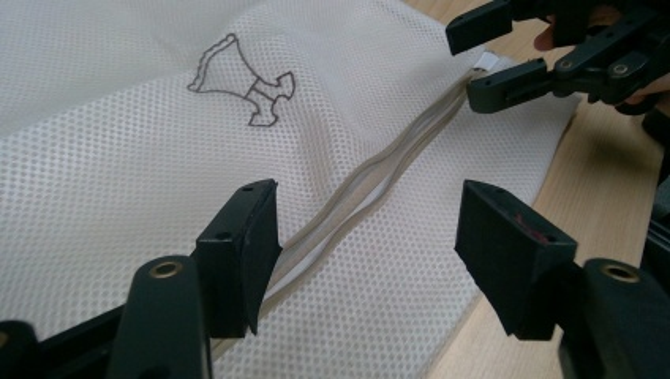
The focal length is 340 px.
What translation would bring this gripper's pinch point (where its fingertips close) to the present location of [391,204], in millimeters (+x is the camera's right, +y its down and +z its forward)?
(25, 2, 101)

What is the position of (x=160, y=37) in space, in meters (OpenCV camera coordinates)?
(-0.139, -0.121, 0.270)

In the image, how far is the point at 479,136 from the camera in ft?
0.84

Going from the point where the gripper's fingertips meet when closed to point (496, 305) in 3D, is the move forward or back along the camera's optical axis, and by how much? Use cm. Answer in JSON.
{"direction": "back", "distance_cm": 3.1}

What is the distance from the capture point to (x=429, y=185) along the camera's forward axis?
230mm

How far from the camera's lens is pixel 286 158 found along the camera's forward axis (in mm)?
222

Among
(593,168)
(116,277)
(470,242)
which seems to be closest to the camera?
(470,242)

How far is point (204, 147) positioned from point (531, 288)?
0.649 ft

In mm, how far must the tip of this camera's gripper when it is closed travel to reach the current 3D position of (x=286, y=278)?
84

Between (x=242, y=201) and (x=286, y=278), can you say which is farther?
(x=286, y=278)

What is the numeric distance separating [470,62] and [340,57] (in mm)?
116

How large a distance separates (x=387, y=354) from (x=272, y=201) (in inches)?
4.65

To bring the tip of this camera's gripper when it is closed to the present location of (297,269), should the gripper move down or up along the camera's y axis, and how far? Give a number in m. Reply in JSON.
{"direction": "down", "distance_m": 0.035}

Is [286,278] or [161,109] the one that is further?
[161,109]

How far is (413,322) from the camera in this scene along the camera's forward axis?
177mm

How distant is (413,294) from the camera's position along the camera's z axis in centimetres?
18.5

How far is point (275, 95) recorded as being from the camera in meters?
0.24

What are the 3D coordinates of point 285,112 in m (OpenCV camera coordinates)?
(-0.034, -0.052, 0.233)

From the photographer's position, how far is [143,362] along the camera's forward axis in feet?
0.14

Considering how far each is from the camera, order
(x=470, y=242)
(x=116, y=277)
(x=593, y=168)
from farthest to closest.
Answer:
(x=593, y=168) > (x=116, y=277) > (x=470, y=242)

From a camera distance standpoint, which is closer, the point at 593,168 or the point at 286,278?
the point at 286,278

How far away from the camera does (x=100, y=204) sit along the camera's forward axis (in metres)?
0.18

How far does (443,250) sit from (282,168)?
11.0 centimetres

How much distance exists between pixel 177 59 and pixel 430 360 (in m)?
0.26

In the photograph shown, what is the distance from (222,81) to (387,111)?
0.402ft

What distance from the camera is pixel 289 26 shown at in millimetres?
273

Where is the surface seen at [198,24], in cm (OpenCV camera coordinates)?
(-11.5, -13.9, 28.6)
